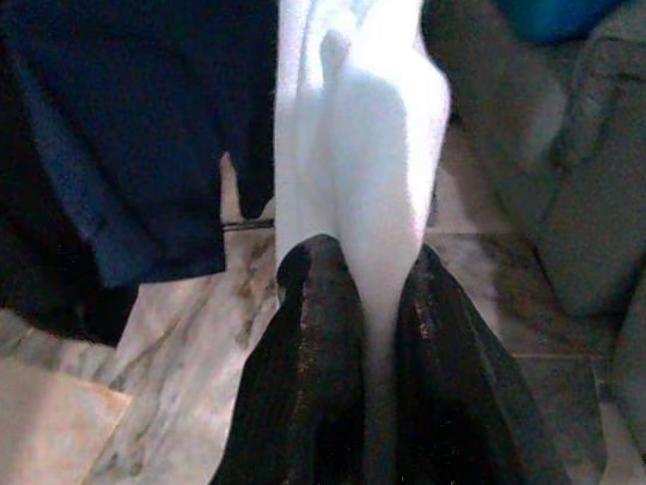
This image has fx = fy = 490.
Which one is more distant from the lens: point (512, 224) or point (643, 267)? Reply in plain English.
Point (512, 224) is deeper.
please estimate depth for point (382, 146)
Reply in plain English.
It's about 7.2 cm away.
which is nearer, point (90, 479) or point (189, 371)
Reply in plain English.
Point (90, 479).
Compute the norm of the vector from point (643, 267) to point (382, 146). Reply in plain English.
I get 71.2 cm.
Report the point-to-point distance between point (512, 224) and point (189, 371). Reply in plain English.
Best guess: 72.7 cm.
Estimate the distance from the camera to point (182, 404). Reply in plain English.
Roughly 85.3 cm from the viewpoint.
